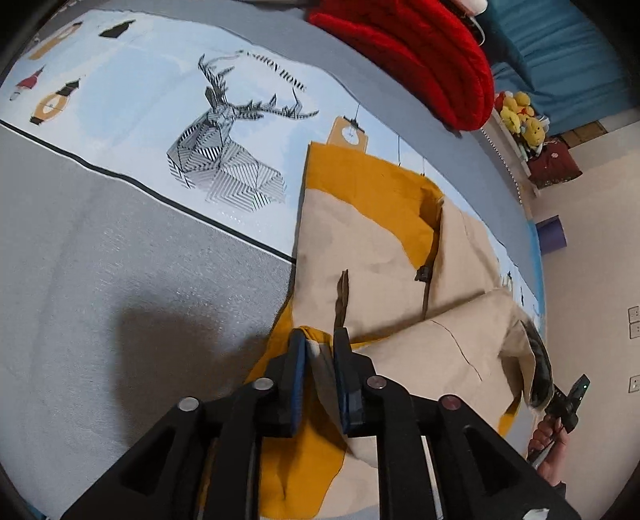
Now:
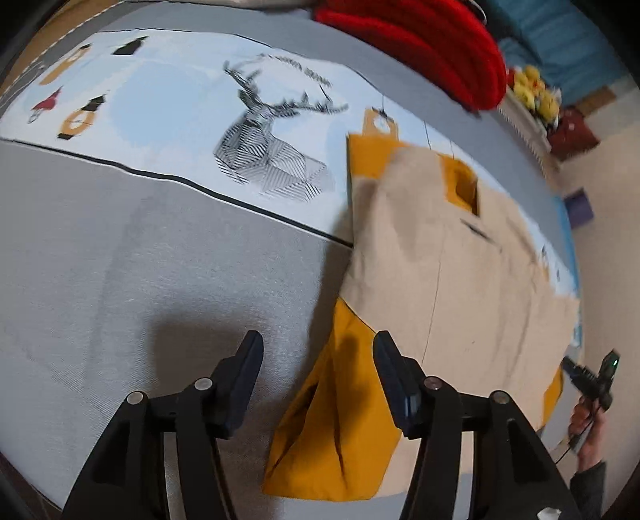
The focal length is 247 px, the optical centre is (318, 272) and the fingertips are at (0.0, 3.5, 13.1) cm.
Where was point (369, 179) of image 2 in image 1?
[323, 192]
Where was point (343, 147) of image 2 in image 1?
[303, 156]
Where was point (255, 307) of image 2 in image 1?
[188, 319]
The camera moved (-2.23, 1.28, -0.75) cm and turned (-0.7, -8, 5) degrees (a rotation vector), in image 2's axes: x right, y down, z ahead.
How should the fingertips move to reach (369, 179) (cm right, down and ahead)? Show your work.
Match in image 1: (323, 192)
Lens distortion: too large to triangulate
Depth by eye: about 23.1 cm
Right of the camera: about 5.0 cm
Down from the camera: about -9.4 cm
Offset = (right, down, depth) - fingertips = (5.0, -9.4, 23.1) - (0.0, 3.5, 13.1) = (5.0, -12.9, 10.0) cm
Would the fingertips close on that exact spot? no
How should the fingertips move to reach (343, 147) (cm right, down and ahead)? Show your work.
Match in image 1: (303, 156)
Lens distortion: too large to triangulate
Depth by eye: about 26.0 cm
Right of the camera: about 2.9 cm
Down from the camera: about -14.5 cm
Offset = (right, down, depth) - fingertips = (2.9, -14.5, 26.0) - (0.0, 3.5, 13.1) = (2.9, -18.0, 12.9) cm
Would the fingertips close on that exact spot? no
